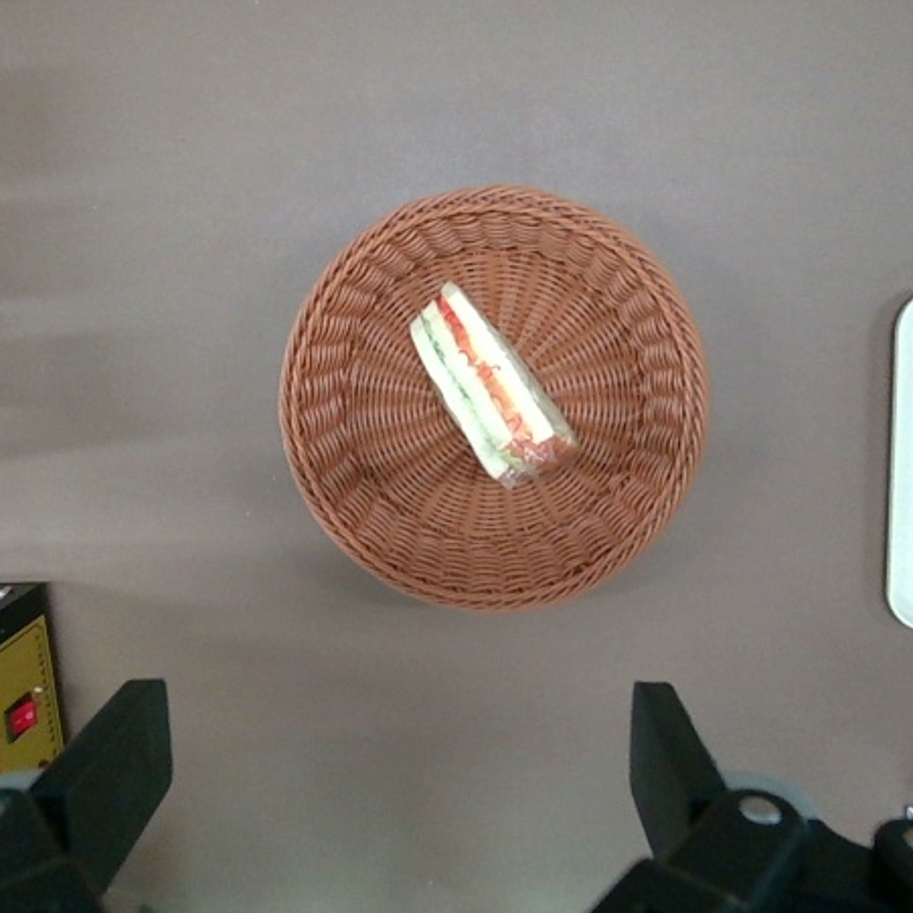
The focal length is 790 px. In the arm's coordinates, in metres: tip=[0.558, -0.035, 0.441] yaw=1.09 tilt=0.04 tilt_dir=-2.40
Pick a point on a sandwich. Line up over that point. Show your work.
Sandwich: at (488, 383)
Going straight down, the gripper lands at: (469, 423)
Gap right in the image ≈ 0.016 m
Gap up in the image ≈ 0.039 m
Image right, in the arm's axes = (cos(yaw), sin(yaw)) = (cos(1.09), sin(1.09)) = (0.462, 0.887)
Image up, in the arm's axes = (-sin(yaw), cos(yaw)) = (-0.887, 0.462)
Move = gap right · image right + gap up · image up = 0.016 · (0.462, 0.887) + 0.039 · (-0.887, 0.462) = (-0.027, 0.032) m
New position = tip + move = (0.558, -0.035) + (-0.027, 0.032) = (0.531, -0.003) m
Length of the move = √((-0.027)² + 0.032²) = 0.042 m
Lined up before moving (within 0.02 m)? 0.042 ≥ 0.02, so no
